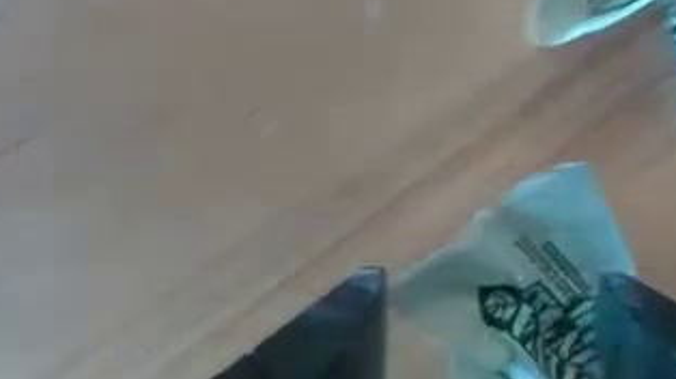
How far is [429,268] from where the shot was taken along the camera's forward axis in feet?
0.38

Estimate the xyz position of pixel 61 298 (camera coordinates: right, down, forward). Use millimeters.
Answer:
(-40, 16, 108)

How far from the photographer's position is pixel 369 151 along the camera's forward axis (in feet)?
0.35

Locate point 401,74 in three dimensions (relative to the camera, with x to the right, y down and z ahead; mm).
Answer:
(10, -17, 105)

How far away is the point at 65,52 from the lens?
9.9 cm

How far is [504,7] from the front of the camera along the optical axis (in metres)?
0.10

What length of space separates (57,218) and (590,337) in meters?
0.09

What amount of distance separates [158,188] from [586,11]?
0.07 m

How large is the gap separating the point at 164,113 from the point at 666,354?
0.243 feet

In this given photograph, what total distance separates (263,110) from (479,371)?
58mm

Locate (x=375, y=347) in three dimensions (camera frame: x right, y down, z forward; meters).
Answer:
(0.005, 0.021, 0.093)

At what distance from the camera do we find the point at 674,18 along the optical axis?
0.339 ft

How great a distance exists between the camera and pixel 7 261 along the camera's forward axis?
10.6 cm

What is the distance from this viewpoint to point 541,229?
11.4 cm

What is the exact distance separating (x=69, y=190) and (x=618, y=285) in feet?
0.26

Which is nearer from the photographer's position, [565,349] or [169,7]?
[169,7]

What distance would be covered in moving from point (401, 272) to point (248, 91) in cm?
3.8

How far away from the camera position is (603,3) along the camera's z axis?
0.09 meters

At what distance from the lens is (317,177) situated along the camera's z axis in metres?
0.11
